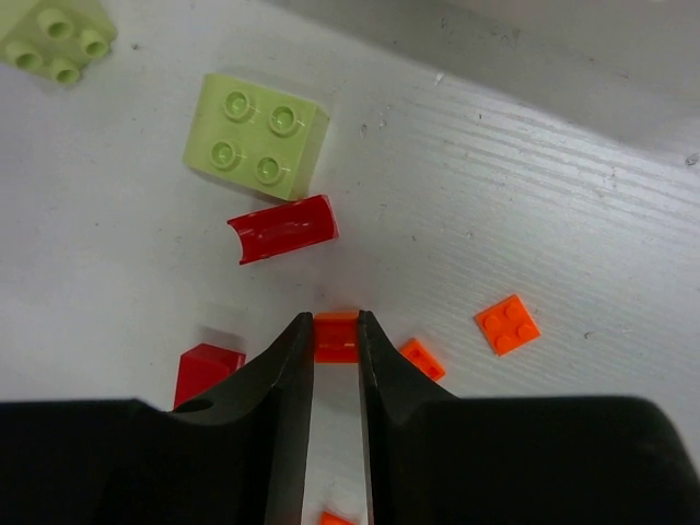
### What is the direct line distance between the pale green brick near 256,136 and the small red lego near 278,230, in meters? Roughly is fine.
roughly 0.03 meters

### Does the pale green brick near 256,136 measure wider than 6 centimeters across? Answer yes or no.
no

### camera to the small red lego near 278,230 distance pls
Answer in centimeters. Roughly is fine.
I'd say 15 centimeters.

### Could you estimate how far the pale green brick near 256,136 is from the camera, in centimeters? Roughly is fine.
About 14 centimeters from the camera.

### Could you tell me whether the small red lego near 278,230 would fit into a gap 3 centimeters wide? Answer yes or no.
yes

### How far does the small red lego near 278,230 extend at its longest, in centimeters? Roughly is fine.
Estimated 3 centimeters.

